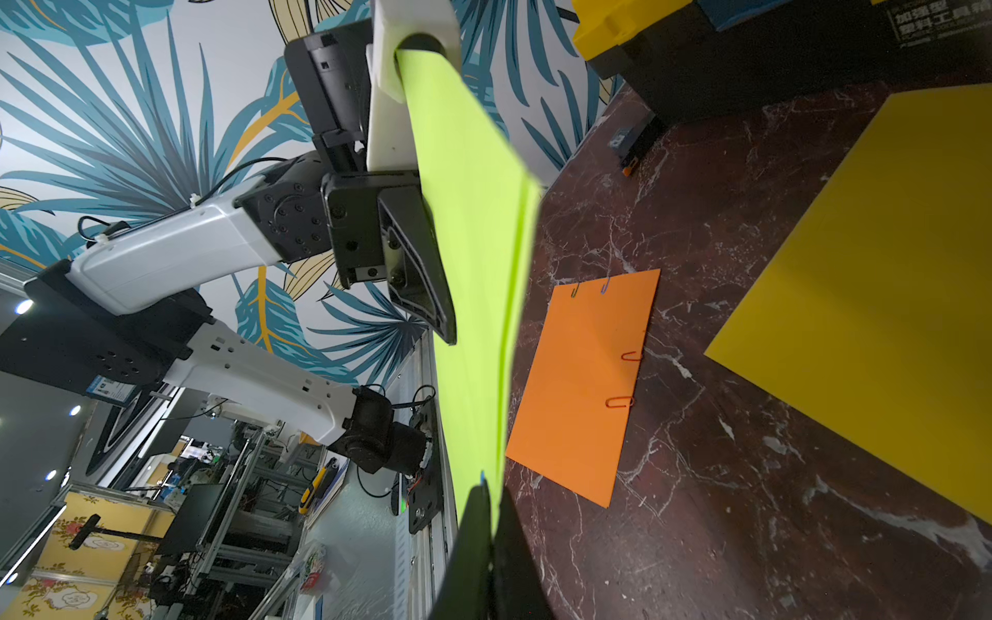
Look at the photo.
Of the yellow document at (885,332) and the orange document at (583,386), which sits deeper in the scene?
The orange document

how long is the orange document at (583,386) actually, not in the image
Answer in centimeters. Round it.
21 cm

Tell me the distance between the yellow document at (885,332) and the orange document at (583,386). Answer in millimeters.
216 mm

